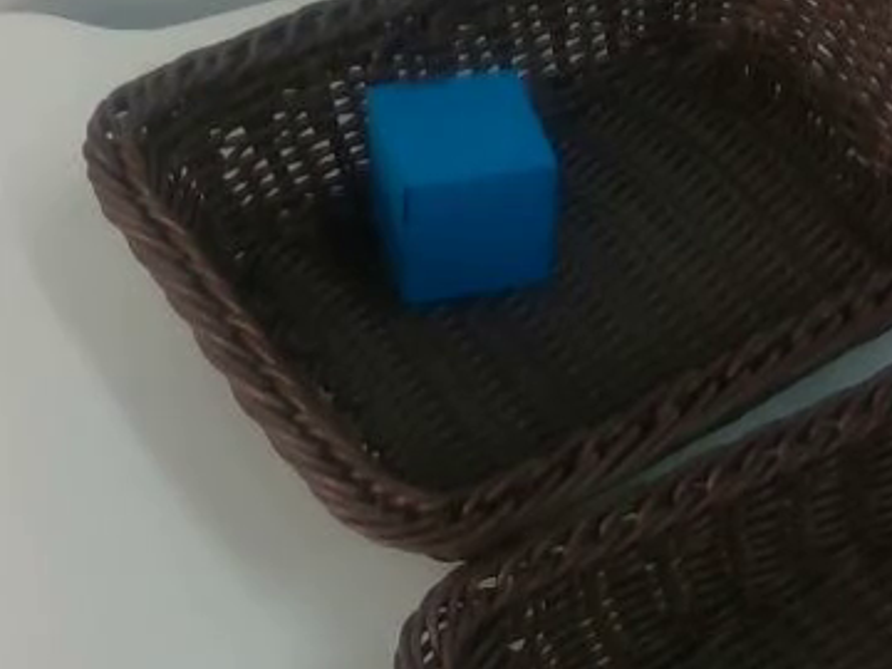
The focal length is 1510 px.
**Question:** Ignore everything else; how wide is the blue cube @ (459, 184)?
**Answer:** 2.3 in

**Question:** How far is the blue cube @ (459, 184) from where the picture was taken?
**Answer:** 18.1 in

